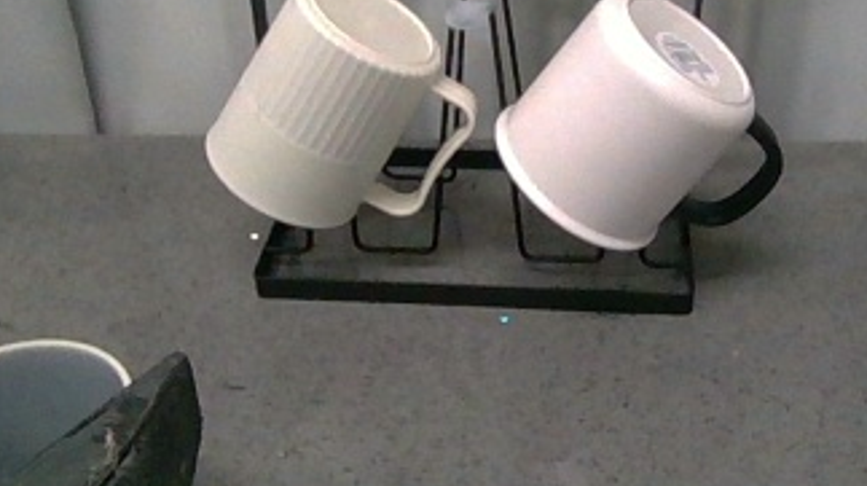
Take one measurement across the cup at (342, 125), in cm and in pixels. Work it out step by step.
Real size ≈ 11.6 cm
Endpoints: (283, 222), (412, 12)
Size in the image = sqrt((412 - 283)^2 + (222 - 12)^2) = 246 px
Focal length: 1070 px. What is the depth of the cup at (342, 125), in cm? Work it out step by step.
Distance from the camera = focal length * real size / size in the image = 1070 * 11.6 / 246 = 50.5 cm
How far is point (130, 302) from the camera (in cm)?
55.1
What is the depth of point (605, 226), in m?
0.482
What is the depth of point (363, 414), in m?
0.482
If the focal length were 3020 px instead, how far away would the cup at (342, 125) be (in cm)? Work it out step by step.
Distance from the camera = focal length * real size / size in the image = 3020 * 11.6 / 246 = 142.4 cm
